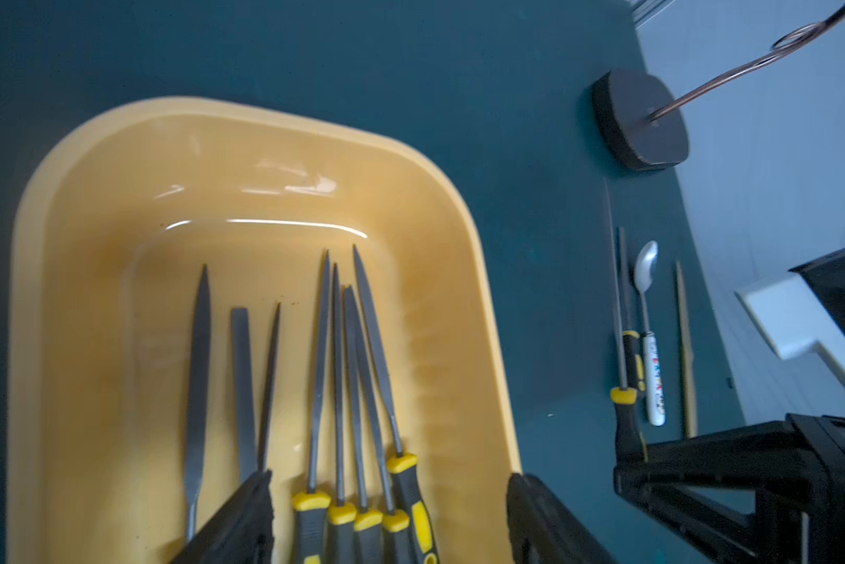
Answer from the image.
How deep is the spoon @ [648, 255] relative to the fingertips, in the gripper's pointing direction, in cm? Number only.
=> 29.1
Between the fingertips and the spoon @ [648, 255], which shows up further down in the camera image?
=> the fingertips
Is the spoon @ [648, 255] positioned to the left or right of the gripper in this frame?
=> right
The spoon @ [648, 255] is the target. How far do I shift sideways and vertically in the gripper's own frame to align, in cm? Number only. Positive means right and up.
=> (27.1, -4.4)
